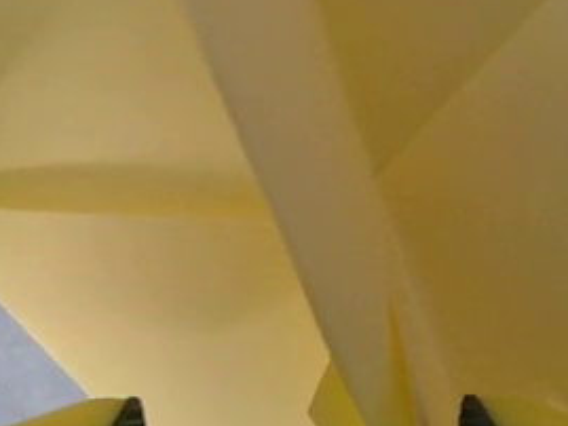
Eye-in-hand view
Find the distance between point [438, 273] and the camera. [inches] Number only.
4.3
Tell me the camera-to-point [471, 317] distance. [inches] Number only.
4.2
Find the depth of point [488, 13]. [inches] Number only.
3.6
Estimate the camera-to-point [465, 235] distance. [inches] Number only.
4.1
